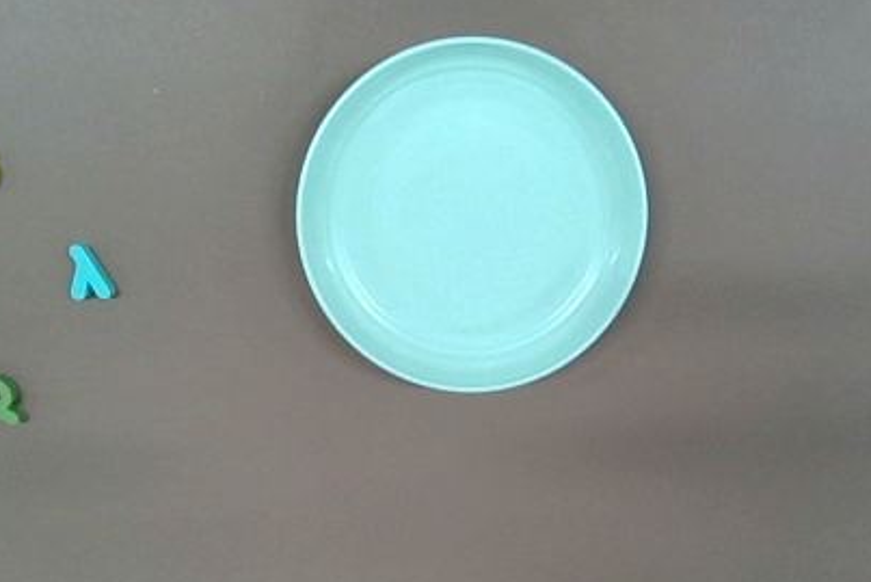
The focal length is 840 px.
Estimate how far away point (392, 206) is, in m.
0.486
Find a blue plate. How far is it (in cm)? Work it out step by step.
Location: (472, 197)
Endpoints: (471, 37), (471, 390)
Apparent span = 390 − 37 = 353 px
True span ≈ 19.8 cm
Distance = focal length × true span ÷ apparent span = 840 × 19.8 ÷ 353 = 47.1 cm
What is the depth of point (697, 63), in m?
0.473
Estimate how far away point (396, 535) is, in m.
0.567
